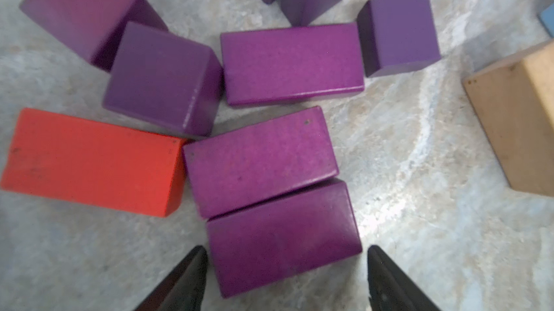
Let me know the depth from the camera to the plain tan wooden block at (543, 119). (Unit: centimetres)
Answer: 8.8 centimeters, roughly.
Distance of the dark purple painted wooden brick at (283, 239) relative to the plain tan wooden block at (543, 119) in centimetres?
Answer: Approximately 11.3 centimeters.
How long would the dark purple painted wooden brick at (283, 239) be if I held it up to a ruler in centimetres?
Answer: Looks like 5.9 centimeters.
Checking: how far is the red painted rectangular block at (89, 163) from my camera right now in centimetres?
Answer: Maybe 8.3 centimeters.
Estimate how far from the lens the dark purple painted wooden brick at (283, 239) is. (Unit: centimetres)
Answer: 8.9 centimeters, roughly.
